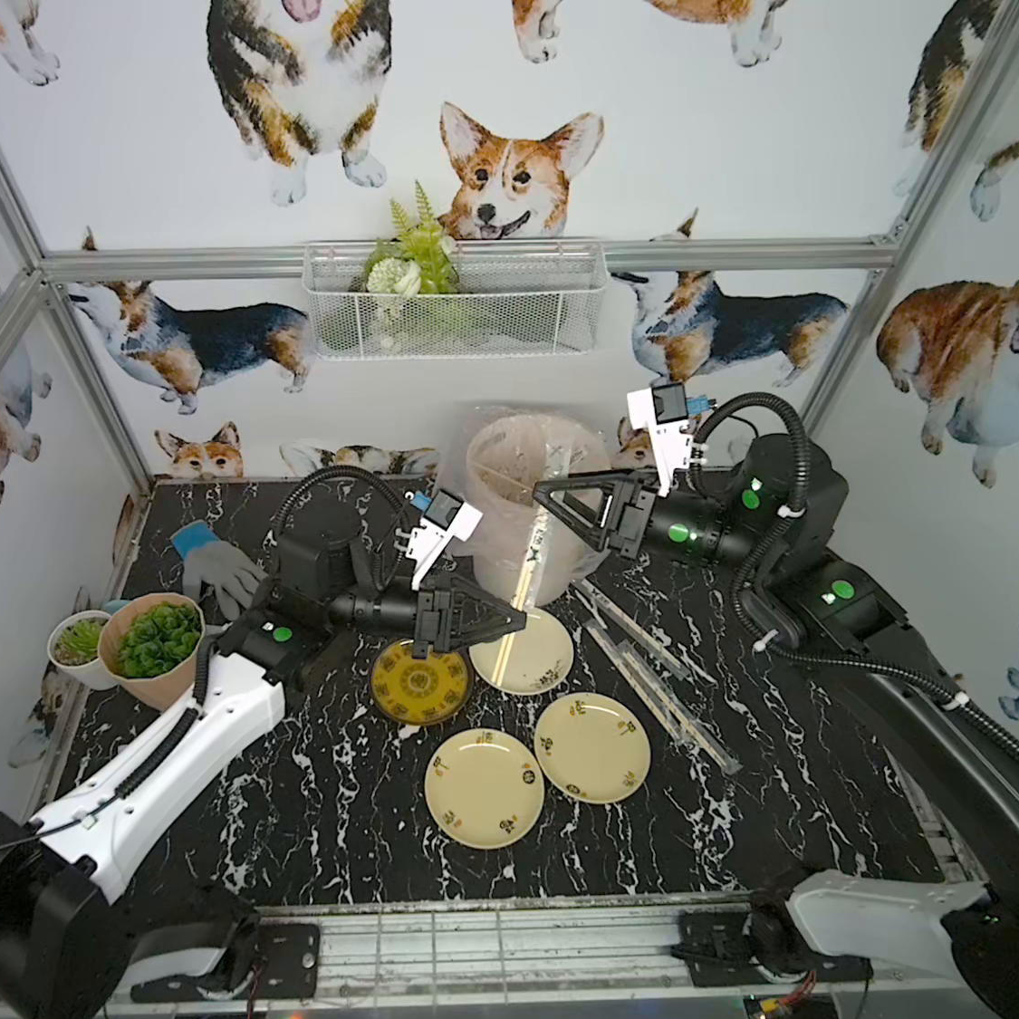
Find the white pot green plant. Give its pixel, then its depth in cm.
(73, 638), 90.9 cm
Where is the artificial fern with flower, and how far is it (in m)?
(414, 286), 0.830 m
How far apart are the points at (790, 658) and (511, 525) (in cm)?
41.0
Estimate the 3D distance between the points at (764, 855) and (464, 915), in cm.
37.6
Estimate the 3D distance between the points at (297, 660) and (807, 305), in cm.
95.4
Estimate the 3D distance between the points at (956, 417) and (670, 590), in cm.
43.9
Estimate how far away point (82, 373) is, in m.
1.05
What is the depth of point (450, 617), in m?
0.61
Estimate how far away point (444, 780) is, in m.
0.88
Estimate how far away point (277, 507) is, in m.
1.21
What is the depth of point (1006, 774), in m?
0.42
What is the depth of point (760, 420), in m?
1.21
